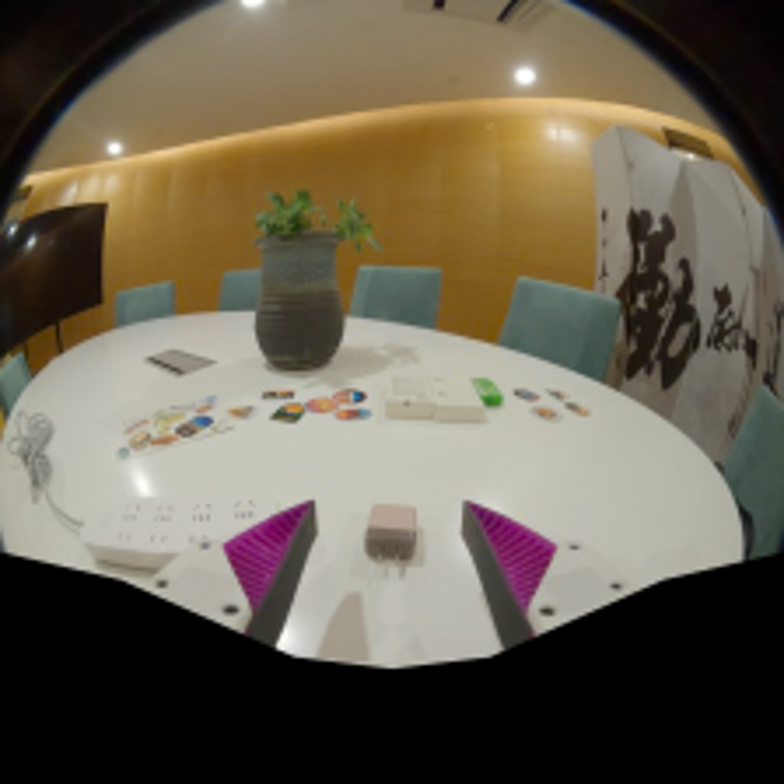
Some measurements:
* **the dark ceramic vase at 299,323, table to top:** 26.1 cm.
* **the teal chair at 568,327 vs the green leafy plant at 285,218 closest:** The green leafy plant.
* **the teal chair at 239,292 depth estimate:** 160.7 cm.
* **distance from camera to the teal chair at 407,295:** 142.3 cm.
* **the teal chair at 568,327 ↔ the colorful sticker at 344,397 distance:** 94.5 cm.
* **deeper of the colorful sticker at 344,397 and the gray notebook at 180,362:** The gray notebook.
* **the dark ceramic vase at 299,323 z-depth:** 55.6 cm.
